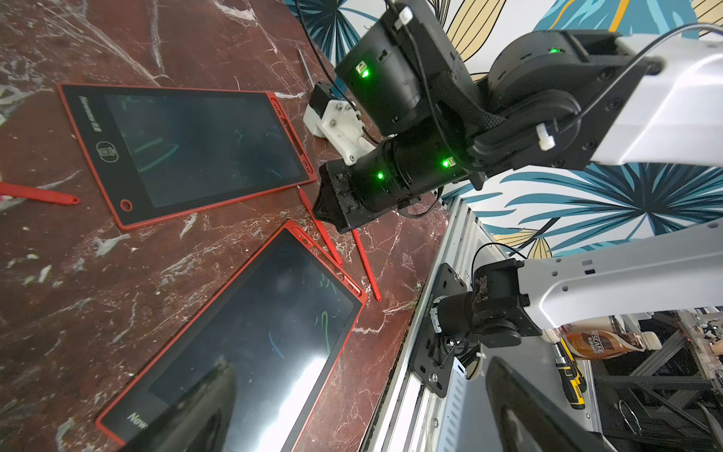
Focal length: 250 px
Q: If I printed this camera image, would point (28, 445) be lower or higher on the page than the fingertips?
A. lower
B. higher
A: A.
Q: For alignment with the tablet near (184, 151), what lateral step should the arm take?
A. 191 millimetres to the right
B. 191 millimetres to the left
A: B.
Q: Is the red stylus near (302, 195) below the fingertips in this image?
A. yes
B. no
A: B.
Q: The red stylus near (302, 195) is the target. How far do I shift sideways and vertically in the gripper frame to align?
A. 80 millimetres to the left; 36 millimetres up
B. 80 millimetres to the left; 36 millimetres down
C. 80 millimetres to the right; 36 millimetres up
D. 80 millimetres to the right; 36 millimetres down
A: B.
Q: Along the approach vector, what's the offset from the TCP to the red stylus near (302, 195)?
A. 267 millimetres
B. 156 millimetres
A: A.
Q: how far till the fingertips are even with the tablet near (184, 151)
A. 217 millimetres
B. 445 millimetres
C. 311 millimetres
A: A.
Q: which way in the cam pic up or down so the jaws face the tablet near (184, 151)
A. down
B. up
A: B.
